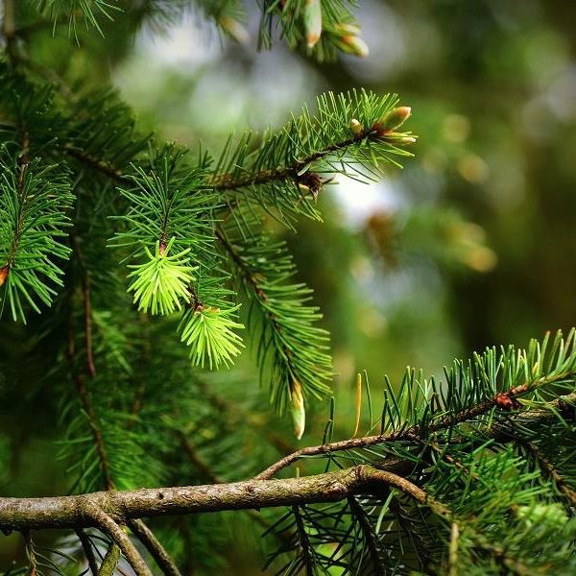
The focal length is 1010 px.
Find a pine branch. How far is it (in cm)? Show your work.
Position in the image: (281, 325)
Endpoints: (254, 243), (302, 433)
Apparent span = sqrt((302 - 254)**2 + (433 - 243)**2) = 196 px
True span ~ 9.7 cm
Depth = focal length * true span / apparent span = 1010 * 9.7 / 196 = 50.0 cm
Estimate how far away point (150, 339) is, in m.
0.607
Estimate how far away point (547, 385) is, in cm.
41.6
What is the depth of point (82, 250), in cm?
54.3
